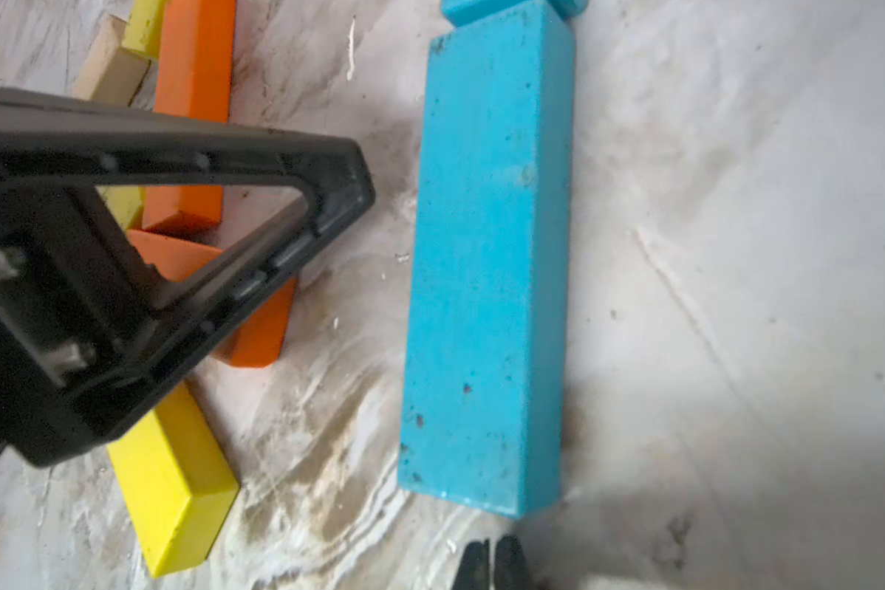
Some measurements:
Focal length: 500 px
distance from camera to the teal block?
92 millimeters
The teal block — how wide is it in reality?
31 millimeters
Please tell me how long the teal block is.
87 millimeters
